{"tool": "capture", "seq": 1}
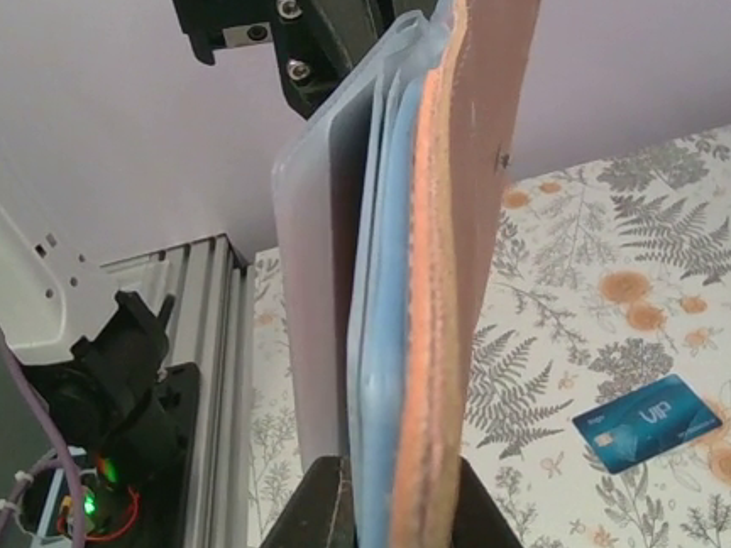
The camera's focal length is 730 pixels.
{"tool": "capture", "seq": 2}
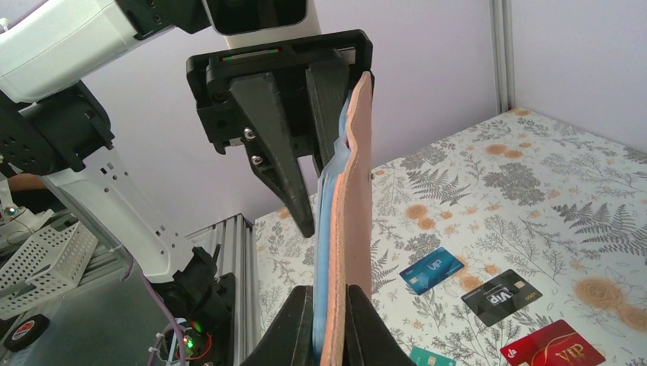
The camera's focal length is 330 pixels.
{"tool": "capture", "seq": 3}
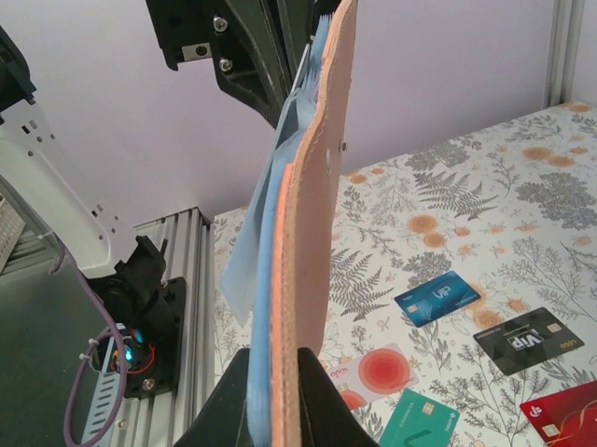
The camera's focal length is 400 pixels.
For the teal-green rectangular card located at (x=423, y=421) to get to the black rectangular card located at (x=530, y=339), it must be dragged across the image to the right.
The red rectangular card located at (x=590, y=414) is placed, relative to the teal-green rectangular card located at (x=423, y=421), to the right in this shot.
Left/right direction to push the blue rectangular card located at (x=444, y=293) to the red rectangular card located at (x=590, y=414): right.
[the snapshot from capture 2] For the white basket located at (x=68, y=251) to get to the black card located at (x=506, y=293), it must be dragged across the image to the right.
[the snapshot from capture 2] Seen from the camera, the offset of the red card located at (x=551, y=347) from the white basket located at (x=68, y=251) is 92.0 centimeters to the right, 1.4 centimeters down and 47.2 centimeters back.
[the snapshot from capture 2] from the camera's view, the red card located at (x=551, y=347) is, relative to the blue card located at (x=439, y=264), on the right.
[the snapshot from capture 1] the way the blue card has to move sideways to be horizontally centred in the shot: left.
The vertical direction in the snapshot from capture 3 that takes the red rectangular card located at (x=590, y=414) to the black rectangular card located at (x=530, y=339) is up.
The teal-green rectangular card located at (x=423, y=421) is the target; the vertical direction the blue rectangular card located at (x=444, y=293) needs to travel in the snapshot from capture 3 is down.
